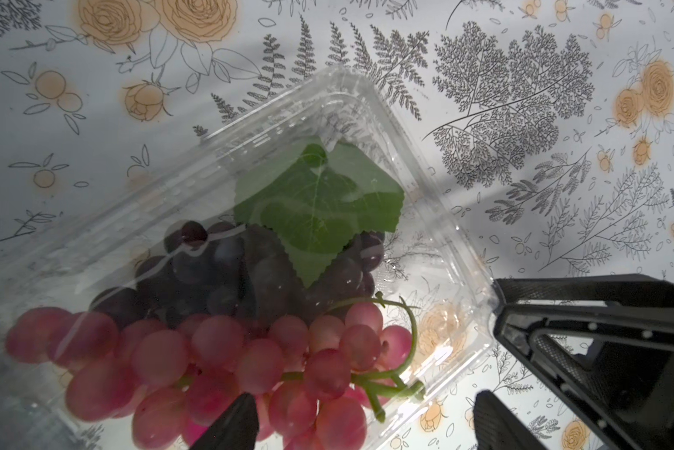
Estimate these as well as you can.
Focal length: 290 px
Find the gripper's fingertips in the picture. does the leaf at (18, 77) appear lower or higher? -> higher
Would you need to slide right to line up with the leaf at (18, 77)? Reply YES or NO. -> NO
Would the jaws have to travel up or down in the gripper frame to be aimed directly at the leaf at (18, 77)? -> up
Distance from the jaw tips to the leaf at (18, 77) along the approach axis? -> around 0.094 m
